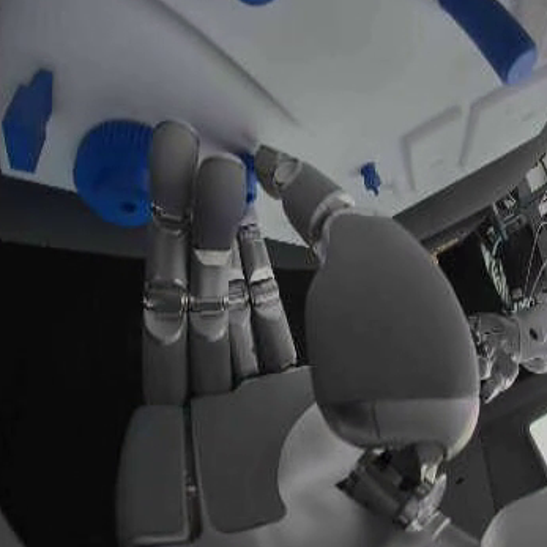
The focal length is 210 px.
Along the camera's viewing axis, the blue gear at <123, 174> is 3.2 inches out.
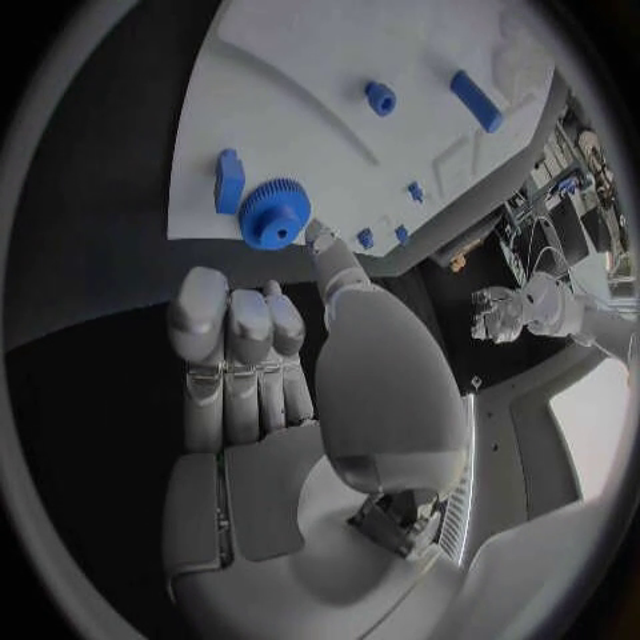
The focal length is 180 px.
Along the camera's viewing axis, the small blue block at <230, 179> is 2.9 inches out.
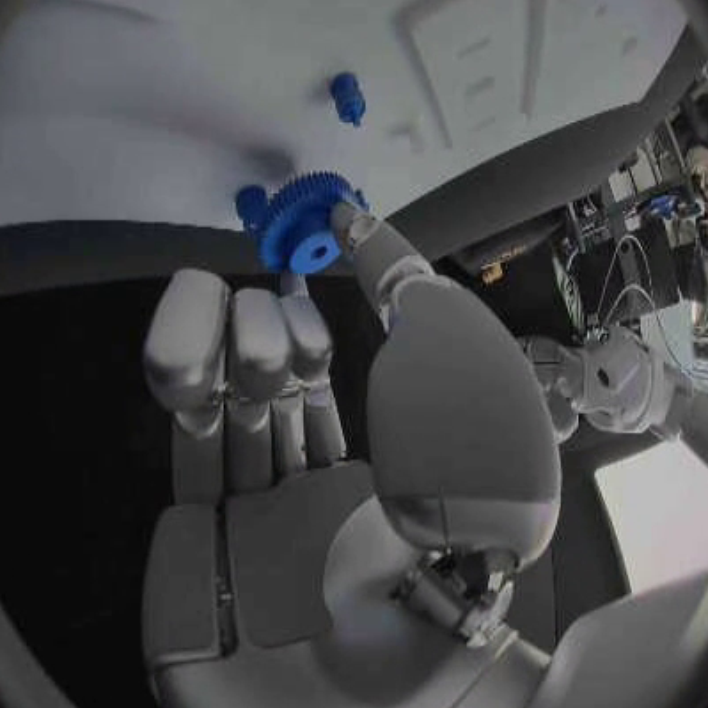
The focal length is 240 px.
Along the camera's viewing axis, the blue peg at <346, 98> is 3.1 inches out.
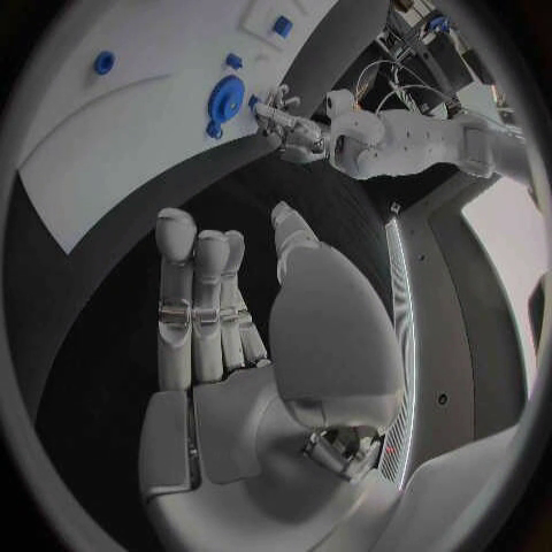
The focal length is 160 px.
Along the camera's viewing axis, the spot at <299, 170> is 47.0 inches out.
